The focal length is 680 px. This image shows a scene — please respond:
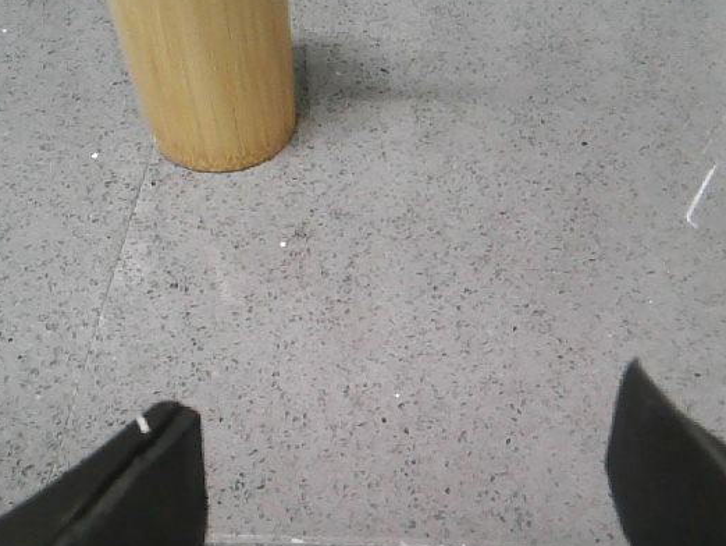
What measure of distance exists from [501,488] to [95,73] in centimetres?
32.3

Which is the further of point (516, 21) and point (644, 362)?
point (516, 21)

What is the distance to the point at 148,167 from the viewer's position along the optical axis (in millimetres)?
365

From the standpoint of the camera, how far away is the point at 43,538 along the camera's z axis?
0.077m

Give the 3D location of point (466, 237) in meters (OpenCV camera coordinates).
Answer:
(0.052, -0.018, 0.340)

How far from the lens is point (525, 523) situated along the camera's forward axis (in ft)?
0.855

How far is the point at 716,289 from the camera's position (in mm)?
323

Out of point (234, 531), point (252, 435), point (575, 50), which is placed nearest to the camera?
point (234, 531)

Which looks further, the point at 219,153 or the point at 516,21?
the point at 516,21

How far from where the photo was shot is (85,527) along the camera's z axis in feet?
0.261

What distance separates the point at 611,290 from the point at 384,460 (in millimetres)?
136

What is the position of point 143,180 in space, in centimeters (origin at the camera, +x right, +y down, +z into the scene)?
(-11.3, -4.8, 35.9)

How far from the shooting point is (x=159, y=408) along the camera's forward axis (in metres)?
0.111

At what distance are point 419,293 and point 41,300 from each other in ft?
0.562

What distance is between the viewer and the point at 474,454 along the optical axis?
0.276m

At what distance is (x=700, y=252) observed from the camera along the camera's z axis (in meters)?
0.336

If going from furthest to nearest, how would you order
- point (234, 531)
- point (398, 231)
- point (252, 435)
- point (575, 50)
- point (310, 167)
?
point (575, 50) → point (310, 167) → point (398, 231) → point (252, 435) → point (234, 531)

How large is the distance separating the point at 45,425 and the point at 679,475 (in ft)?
0.849

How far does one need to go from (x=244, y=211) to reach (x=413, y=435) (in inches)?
5.65

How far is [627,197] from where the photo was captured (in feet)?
1.171

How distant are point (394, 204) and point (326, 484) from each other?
14.7cm

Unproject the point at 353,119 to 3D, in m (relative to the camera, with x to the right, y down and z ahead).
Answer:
(-0.005, -0.088, 0.389)

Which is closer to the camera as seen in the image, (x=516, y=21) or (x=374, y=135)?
(x=374, y=135)
